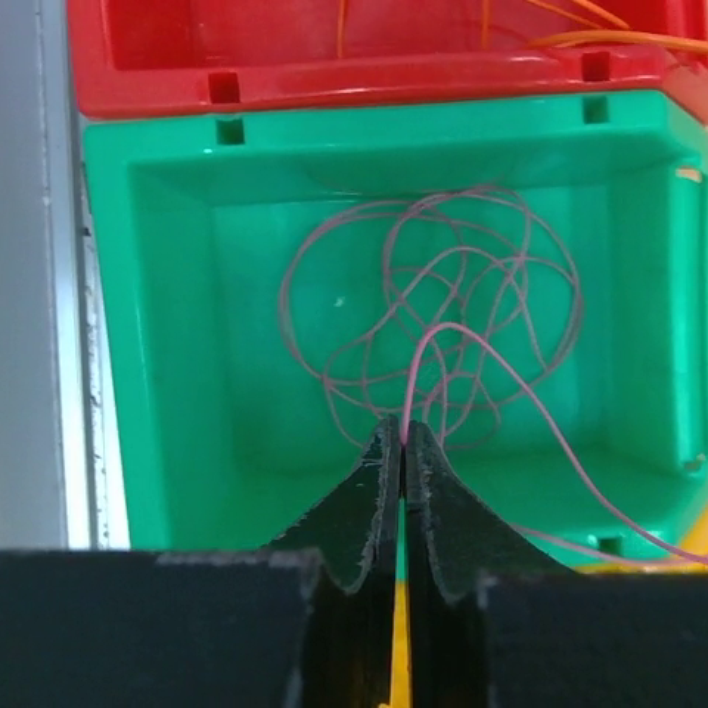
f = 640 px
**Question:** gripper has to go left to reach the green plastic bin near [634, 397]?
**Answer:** Nope.

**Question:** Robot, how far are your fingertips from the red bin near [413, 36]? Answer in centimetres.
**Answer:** 15.2 centimetres.

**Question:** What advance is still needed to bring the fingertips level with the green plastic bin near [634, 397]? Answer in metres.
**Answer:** 0.050 metres.

